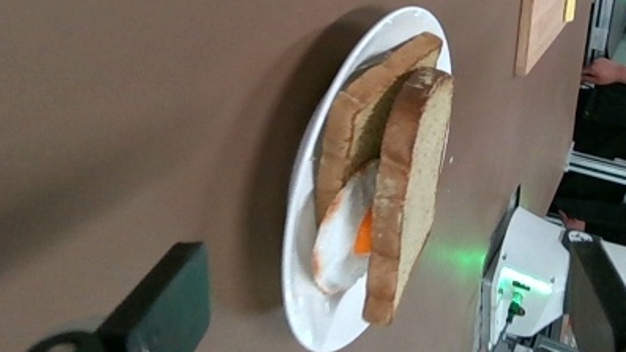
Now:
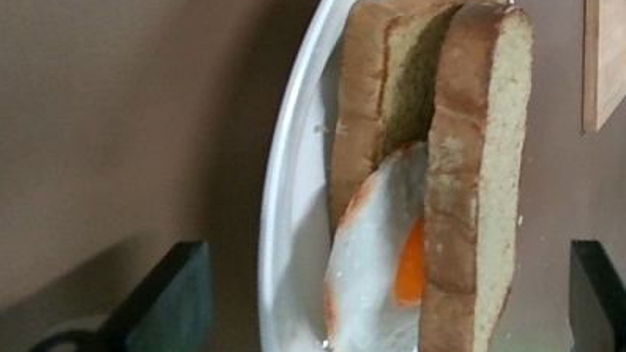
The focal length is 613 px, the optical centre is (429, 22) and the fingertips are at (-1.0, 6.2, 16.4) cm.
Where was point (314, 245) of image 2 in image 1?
[307, 224]
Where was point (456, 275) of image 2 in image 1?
[389, 250]
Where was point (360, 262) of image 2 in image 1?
[334, 239]
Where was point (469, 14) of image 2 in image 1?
[405, 99]
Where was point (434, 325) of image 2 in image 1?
[375, 275]
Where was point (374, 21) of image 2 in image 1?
[346, 112]
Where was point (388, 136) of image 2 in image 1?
[352, 165]
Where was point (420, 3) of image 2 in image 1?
[374, 88]
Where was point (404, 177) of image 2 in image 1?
[361, 186]
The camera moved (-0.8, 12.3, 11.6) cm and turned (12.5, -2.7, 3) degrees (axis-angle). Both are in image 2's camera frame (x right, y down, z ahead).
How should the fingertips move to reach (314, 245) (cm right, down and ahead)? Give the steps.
Match in image 1: (307, 224)
Lens distortion: small
Without the rotation = (307, 224) rotated by (-12.5, 2.7, -3) degrees = (341, 390)
Disparity in y = 390 - 245 = 145 px
Pixels from centre = 390 - 22 = 368 px
Depth = (focal length · move down - pixels from centre · move ahead) / disparity = (613 · 12.3 - 368 · 11.6) / 145 = (7539.9 - 4268.8) / 145 = 3271.1 / 145 = 22.6 cm
Right of the camera = (x - centre x) · depth / focal length = (314 - 429) · 22.6 / 613 = -4.2 cm
Down from the camera = (y - centre y) · depth / focal length = (245 - 22) · 22.6 / 613 = 8.2 cm
Offset = (right, down, depth) - fingertips = (-4.2, 8.2, 22.6) - (-1.0, 6.2, 16.4) = (-3.2, 2.0, 6.2) cm
Would the fingertips close on that exact spot? no
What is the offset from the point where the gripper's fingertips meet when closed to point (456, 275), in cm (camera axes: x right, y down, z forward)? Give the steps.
Match in image 1: (389, 250)
Lens distortion: small
Without the rotation = (389, 250) rotated by (-12.5, 2.7, -3) degrees = (432, 419)
Disparity in y = 419 - 275 = 144 px
Pixels from centre = 419 - 22 = 397 px
Depth = (focal length · move down - pixels from centre · move ahead) / disparity = (613 · 12.3 - 397 · 11.6) / 144 = (7539.9 - 4605.2) / 144 = 2934.7 / 144 = 20.4 cm
Right of the camera = (x - centre x) · depth / focal length = (456 - 429) · 20.4 / 613 = 0.9 cm
Down from the camera = (y - centre y) · depth / focal length = (275 - 22) · 20.4 / 613 = 8.4 cm
Offset = (right, down, depth) - fingertips = (0.9, 8.4, 20.4) - (-1.0, 6.2, 16.4) = (1.9, 2.2, 4.0) cm
Would the fingertips close on that exact spot? no
